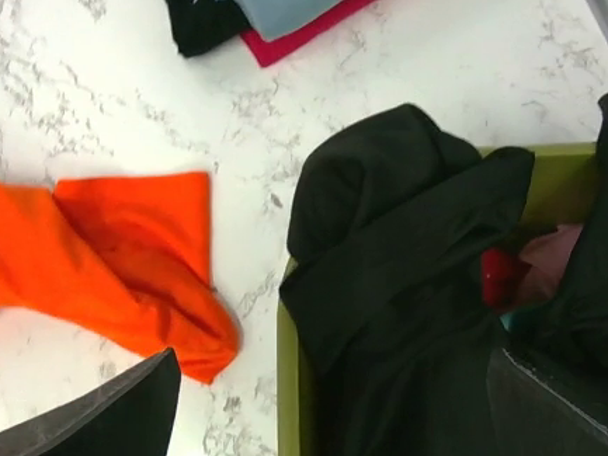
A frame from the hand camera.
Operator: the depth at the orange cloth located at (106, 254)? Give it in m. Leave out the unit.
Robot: 0.395
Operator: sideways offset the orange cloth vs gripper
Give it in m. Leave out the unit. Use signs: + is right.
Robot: -0.165
